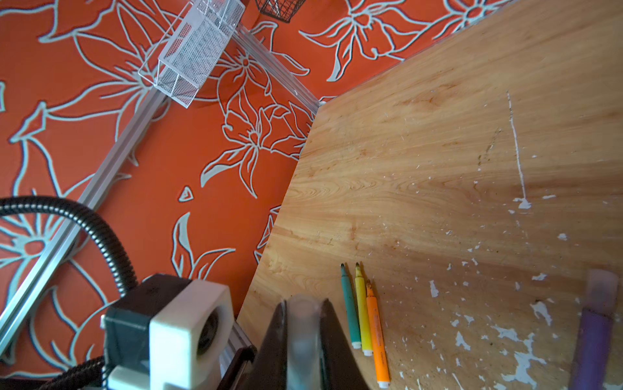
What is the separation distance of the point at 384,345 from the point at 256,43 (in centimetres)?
79.7

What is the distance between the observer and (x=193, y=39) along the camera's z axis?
0.486 m

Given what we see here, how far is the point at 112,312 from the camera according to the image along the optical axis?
96mm

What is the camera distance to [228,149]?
661 mm

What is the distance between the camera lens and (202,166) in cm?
61.6

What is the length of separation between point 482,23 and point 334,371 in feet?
1.942

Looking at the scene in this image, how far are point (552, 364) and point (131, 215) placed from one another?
714mm

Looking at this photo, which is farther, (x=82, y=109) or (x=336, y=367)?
(x=82, y=109)

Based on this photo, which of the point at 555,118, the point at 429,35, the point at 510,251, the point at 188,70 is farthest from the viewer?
the point at 429,35

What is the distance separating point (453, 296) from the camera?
264 mm

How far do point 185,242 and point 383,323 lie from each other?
0.511 metres

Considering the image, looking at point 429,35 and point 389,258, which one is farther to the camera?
point 429,35

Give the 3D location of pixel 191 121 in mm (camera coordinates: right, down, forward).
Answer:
(-313, -174, 605)

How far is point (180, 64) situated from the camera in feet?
1.486

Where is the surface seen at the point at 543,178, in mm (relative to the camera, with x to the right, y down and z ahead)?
(274, -11, 250)

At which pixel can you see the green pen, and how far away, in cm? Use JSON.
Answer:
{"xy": [348, 307], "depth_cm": 35.0}

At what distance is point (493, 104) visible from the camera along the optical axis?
0.329 meters

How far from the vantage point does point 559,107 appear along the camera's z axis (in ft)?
0.875
